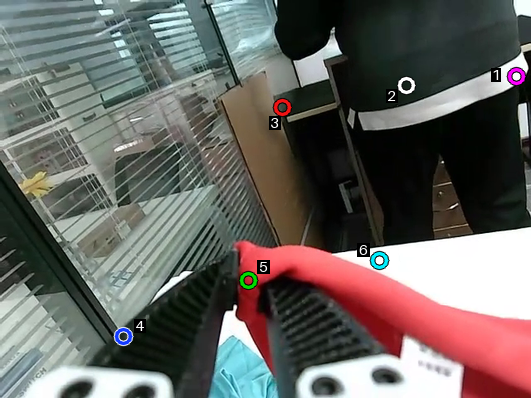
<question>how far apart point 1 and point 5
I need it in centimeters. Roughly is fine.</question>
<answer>84cm.</answer>
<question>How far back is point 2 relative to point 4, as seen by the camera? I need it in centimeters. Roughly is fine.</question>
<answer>66cm.</answer>
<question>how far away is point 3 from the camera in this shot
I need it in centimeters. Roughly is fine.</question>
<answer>166cm.</answer>
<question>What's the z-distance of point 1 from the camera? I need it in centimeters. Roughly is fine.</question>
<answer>73cm.</answer>
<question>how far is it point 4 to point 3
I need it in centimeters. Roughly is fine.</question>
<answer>164cm.</answer>
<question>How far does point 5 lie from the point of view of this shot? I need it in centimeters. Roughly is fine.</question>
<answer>12cm.</answer>
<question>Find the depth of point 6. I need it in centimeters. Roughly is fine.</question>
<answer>60cm.</answer>
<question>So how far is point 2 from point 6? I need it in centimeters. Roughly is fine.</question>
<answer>37cm.</answer>
